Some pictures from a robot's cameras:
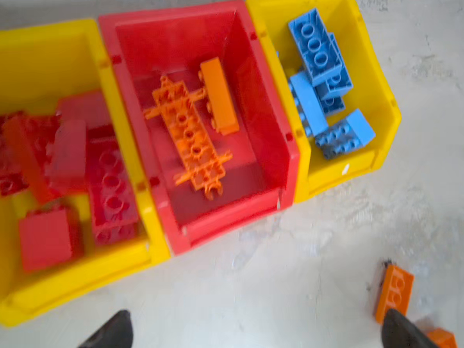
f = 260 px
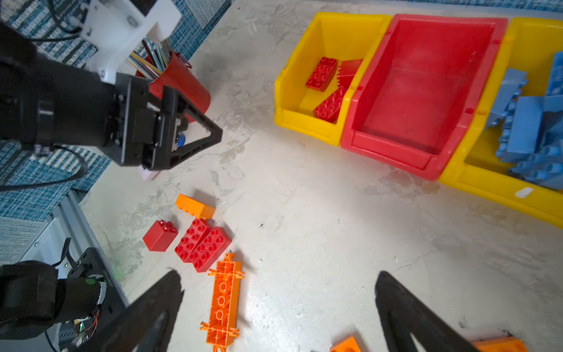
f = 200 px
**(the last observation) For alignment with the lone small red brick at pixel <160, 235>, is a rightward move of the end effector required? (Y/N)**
N

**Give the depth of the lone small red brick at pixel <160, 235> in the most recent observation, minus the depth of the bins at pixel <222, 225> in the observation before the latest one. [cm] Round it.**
11 centimeters

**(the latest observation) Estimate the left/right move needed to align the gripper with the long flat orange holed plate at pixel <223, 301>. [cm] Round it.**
8 centimeters to the left

